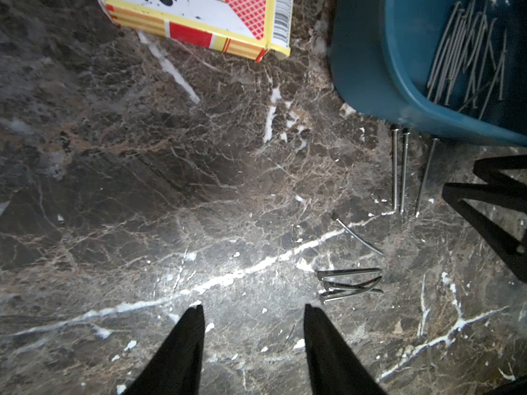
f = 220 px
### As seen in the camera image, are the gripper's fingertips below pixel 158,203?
Yes

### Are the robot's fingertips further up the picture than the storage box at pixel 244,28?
No

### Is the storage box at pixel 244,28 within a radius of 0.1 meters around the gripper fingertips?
No

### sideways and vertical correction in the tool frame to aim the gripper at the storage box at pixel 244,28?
Left 0.007 meters / up 0.110 meters

